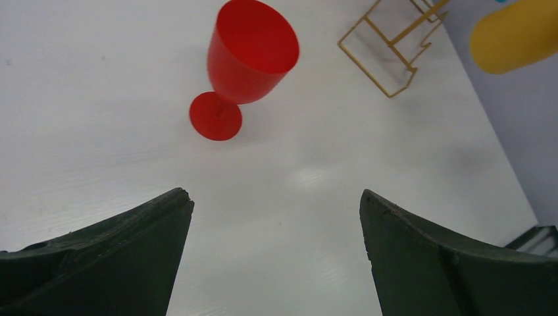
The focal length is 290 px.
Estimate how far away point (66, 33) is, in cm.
35.3
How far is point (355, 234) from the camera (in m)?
0.444
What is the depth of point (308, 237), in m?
0.408
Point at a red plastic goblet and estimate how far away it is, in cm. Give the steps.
Position in the image: (253, 55)
Edge pixels: (207, 62), (278, 83)
Span in the image = sqrt((278 - 207)^2 + (83 - 62)^2) = 74 px
True span: about 7.0 cm
Depth = focal length * true span / span in the image = 290 * 7.0 / 74 = 27.4 cm
